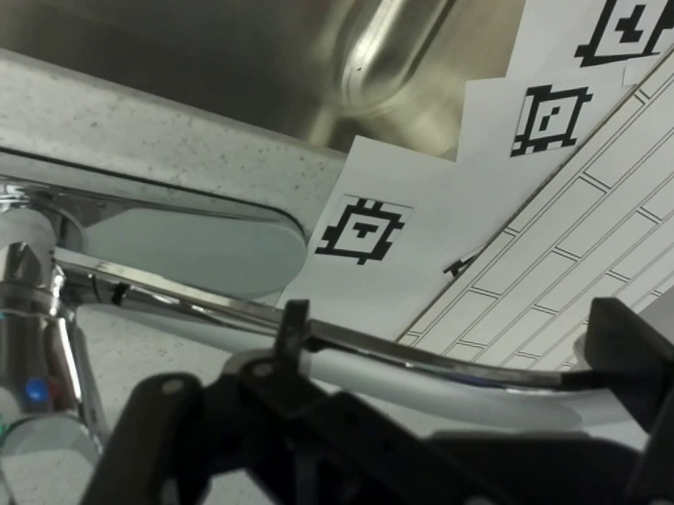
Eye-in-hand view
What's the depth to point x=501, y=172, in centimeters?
28.5 centimeters.
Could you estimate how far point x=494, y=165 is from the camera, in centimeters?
28.0 centimeters.
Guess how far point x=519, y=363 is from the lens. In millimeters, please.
448 millimeters.
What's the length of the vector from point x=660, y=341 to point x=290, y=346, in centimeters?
9.2 centimeters.
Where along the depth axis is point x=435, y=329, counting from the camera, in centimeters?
37.3 centimeters.
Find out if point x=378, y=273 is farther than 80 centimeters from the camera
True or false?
False.
